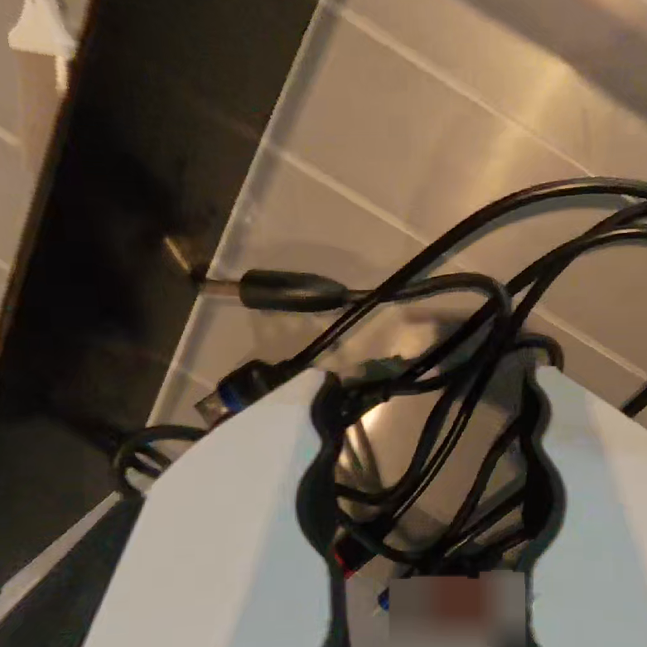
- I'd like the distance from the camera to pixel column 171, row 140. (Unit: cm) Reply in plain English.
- From where the picture was taken, pixel column 171, row 140 is about 13.6 centimeters away.
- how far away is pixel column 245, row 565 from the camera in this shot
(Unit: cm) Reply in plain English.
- Pixel column 245, row 565 has a depth from the camera of 8.0 centimeters.
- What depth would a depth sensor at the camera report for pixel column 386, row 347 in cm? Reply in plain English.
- The depth of pixel column 386, row 347 is 18.4 centimeters.
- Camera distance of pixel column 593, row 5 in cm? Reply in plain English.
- The distance between the lens and pixel column 593, row 5 is 15.0 centimeters.
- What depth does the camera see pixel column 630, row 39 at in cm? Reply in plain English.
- Relative to the camera, pixel column 630, row 39 sits at a depth of 14.9 centimeters.
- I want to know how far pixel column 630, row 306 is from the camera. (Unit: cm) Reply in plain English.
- Looking through the camera, pixel column 630, row 306 is about 16.1 centimeters away.
